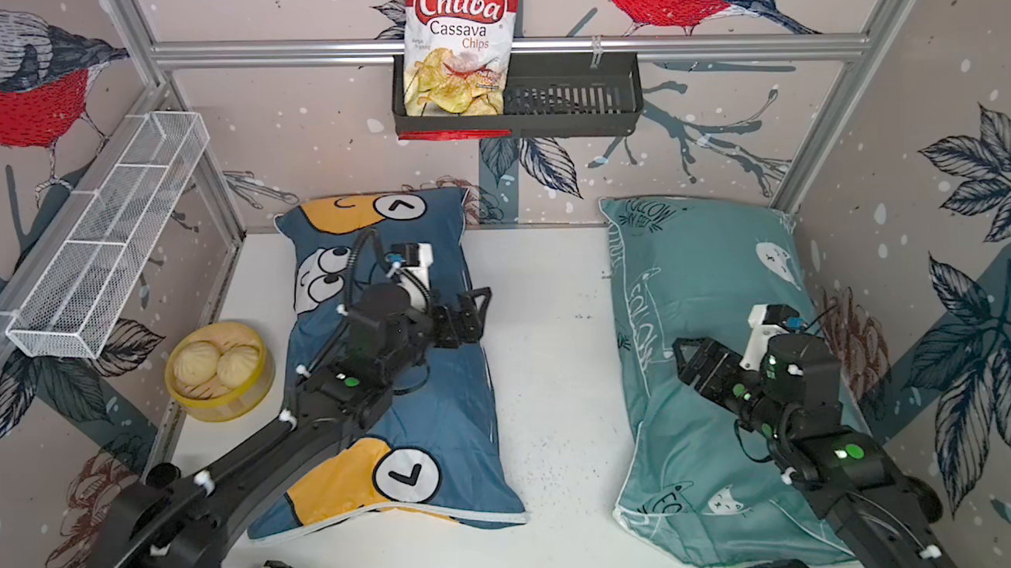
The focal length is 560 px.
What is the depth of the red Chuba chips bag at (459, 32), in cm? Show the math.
Physical span ~ 17.8 cm
Endpoints: (402, 32), (516, 32)
Span in the image = 516 - 402 = 114 px
Distance from the camera = focal length * physical span / span in the image = 560 * 17.8 / 114 = 87.4 cm
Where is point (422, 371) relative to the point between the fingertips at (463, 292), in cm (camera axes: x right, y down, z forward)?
-5.1, 10.0, -8.9
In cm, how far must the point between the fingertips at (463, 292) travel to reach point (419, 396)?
16.7
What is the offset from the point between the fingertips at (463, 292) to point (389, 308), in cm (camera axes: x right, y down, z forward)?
-7.6, 1.2, -19.7
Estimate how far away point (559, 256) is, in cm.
117.3
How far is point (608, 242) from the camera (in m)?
1.190
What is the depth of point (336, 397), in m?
0.594
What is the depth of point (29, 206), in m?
0.724
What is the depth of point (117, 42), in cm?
89.2
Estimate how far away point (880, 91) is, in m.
0.951
